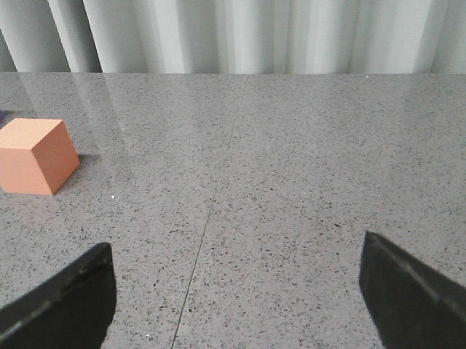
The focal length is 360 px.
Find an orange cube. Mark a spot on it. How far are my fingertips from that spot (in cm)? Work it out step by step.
Where the fingertips would meet: at (239, 264), depth ≈ 11.7 cm
Orange cube: at (39, 159), depth ≈ 37.2 cm
Ahead = object depth − fingertip depth = 37.2 − 11.7 = 25.5 cm
Right of the fingertips ≈ -19.9 cm
Down from the fingertips ≈ -3.9 cm
Distance = √(ahead² + right² + down²) = √(25.5² + (-19.9)² + (-3.9)²) = 32.6 cm
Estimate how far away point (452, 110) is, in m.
0.498
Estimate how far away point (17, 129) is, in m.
0.391
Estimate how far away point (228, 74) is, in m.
0.646
